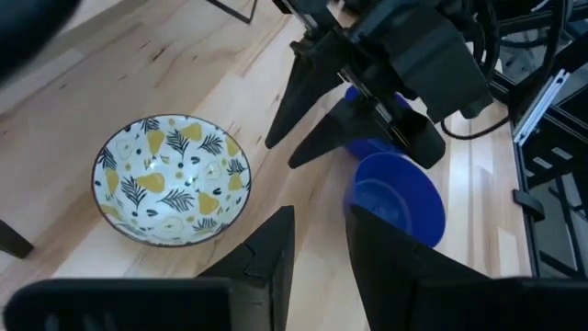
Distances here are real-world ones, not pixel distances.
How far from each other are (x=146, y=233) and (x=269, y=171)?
0.148 meters

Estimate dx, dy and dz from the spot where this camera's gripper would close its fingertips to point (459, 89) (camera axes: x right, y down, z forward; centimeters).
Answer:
(8.0, -6.2, 5.3)

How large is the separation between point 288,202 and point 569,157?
72.3 cm

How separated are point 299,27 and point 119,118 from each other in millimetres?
338

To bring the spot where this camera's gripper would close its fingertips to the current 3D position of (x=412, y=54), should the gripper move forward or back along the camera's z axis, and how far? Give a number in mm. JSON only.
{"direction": "forward", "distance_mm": 43}

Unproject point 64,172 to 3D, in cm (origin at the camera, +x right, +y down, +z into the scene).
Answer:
(-21.0, 0.4, 26.7)

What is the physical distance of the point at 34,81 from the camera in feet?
0.981

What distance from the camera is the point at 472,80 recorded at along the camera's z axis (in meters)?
0.160

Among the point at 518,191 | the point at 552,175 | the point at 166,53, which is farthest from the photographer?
the point at 552,175

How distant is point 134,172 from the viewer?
0.271 metres

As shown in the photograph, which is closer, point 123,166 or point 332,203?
point 123,166

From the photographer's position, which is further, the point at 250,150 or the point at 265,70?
the point at 265,70

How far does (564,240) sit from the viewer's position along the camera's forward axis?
1958 mm

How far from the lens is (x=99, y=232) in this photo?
254 millimetres

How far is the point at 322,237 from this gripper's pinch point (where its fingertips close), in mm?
225

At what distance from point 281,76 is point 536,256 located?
459mm

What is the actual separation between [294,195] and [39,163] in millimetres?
244

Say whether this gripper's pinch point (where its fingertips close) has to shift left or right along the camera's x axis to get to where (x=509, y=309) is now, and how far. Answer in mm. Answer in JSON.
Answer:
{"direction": "right", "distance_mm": 17}

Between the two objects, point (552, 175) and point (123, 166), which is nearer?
point (123, 166)

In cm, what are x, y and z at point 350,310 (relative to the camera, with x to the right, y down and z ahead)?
(5.5, 14.3, 29.8)

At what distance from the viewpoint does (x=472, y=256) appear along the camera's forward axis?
391 millimetres

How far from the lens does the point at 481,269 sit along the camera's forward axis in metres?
0.385

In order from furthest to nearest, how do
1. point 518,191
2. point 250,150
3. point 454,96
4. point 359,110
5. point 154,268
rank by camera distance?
1. point 518,191
2. point 250,150
3. point 154,268
4. point 359,110
5. point 454,96

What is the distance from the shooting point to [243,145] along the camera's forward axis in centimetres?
35.0

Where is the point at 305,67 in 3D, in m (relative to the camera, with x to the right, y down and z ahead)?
(0.006, -0.067, 0.197)

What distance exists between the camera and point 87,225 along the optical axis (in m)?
0.253

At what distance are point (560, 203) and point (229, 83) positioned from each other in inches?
107.36
